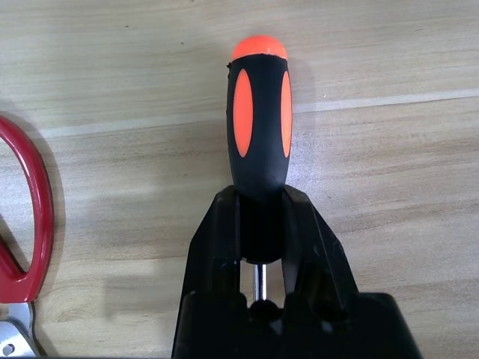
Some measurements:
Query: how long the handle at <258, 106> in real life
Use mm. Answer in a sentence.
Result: Lengthwise, the handle at <258, 106> comes in at around 59 mm.
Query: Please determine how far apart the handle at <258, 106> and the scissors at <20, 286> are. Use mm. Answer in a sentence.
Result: The actual distance between the handle at <258, 106> and the scissors at <20, 286> is close to 122 mm.
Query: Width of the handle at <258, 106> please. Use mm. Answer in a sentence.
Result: The real width of the handle at <258, 106> is roughly 23 mm.
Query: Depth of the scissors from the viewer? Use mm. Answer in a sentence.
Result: The scissors sits 121 mm from the camera.
